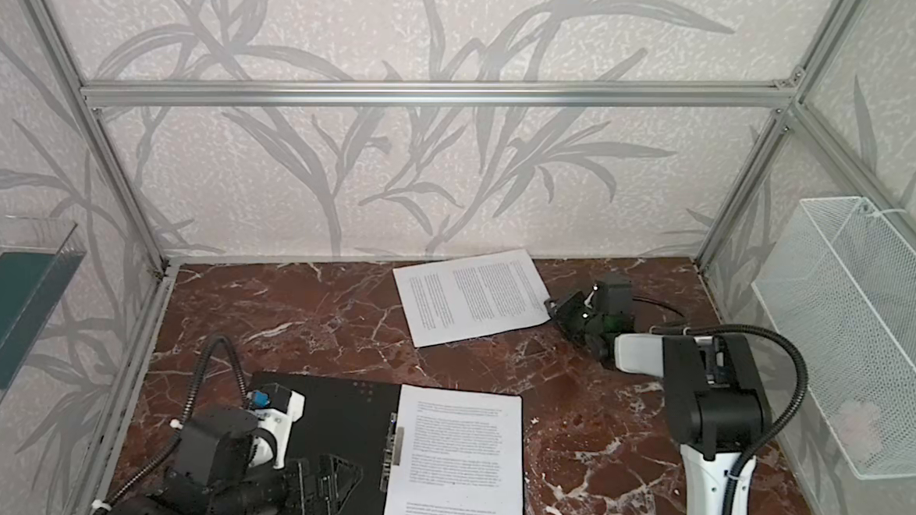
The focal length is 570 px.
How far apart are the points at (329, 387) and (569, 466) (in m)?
0.438
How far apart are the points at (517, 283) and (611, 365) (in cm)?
35.8
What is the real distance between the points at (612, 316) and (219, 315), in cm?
74.0
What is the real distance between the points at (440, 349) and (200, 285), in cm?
52.4
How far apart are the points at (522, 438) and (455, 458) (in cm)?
12.1
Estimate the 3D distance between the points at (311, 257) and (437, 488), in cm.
59.9
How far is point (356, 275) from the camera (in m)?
1.219
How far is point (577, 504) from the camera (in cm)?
90.3
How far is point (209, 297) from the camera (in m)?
1.180
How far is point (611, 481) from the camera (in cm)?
93.6
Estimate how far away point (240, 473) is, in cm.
56.4
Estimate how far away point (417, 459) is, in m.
0.943
